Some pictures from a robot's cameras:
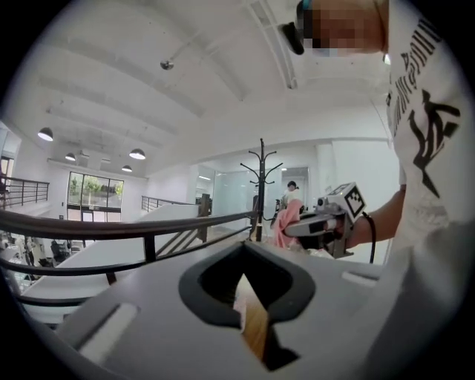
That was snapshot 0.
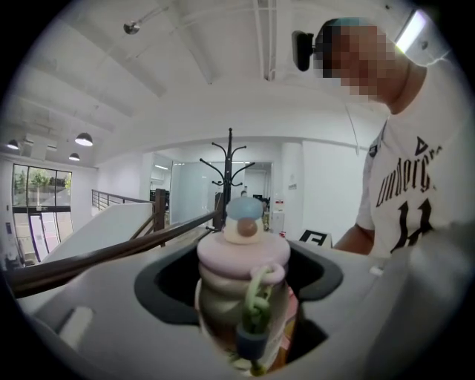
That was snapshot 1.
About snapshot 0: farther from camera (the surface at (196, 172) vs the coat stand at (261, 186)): the surface at (196, 172)
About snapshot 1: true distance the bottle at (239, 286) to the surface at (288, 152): 2.82 m
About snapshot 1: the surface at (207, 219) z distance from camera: 1.24 m
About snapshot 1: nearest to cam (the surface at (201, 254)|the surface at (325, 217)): the surface at (201, 254)
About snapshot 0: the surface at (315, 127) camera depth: 1.48 m
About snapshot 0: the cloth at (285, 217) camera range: 0.21 m
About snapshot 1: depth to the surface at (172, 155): 3.44 m
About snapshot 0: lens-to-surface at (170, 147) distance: 3.89 m
